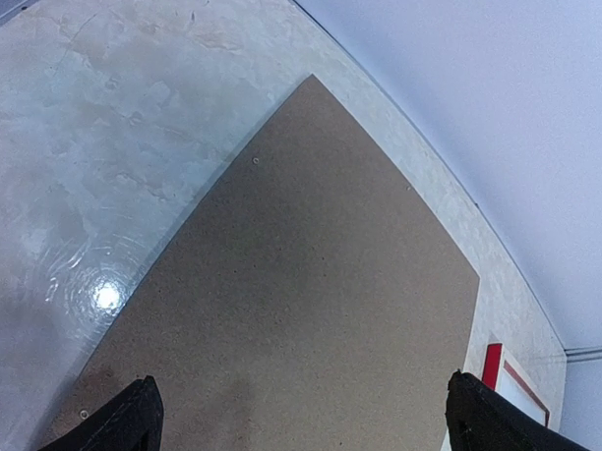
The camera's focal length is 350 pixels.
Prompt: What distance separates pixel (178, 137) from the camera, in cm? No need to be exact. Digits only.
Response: 19

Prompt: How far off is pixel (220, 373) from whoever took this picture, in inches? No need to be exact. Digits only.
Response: 7

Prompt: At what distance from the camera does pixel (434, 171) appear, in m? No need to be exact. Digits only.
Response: 0.38

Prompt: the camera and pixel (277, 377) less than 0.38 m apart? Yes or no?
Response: yes

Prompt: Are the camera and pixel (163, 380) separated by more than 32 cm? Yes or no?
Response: no

